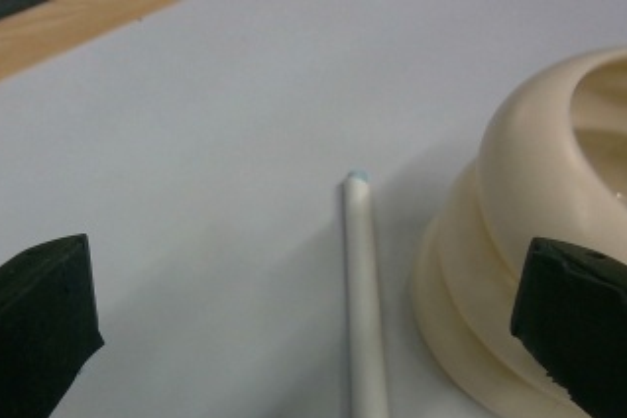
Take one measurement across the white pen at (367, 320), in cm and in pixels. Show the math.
Physical span ≈ 1.3 cm
Edge pixels: (348, 322), (380, 320)
Span in the image = √((380 − 348)² + (322 − 320)²) = 32 px
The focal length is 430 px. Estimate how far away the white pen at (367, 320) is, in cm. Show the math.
Distance = focal length × physical span ÷ span in the image = 430 × 1.3 ÷ 32 = 17.5 cm
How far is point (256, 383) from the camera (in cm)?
16.6
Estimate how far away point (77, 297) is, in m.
0.081
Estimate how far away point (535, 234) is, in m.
0.100
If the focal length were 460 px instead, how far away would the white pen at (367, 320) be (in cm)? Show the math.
Distance = focal length × physical span ÷ span in the image = 460 × 1.3 ÷ 32 = 18.7 cm
